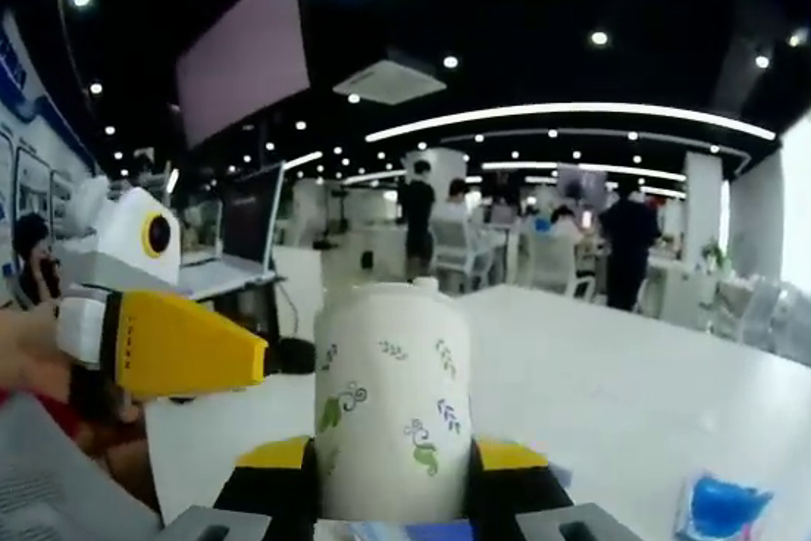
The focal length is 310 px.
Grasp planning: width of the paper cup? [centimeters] 5.1 cm
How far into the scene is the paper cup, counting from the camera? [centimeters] 10.1 cm
